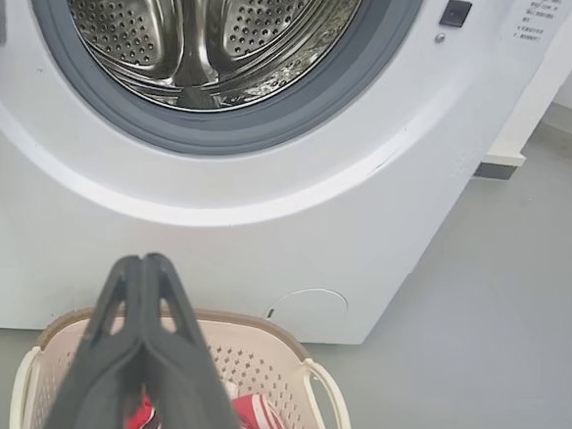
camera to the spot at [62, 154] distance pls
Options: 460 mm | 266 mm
460 mm
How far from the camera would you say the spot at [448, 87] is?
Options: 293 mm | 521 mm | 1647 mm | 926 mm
521 mm
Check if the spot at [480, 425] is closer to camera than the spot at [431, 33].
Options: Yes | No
No
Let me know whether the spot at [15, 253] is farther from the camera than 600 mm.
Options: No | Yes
No
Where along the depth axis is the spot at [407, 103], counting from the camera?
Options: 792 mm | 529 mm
529 mm
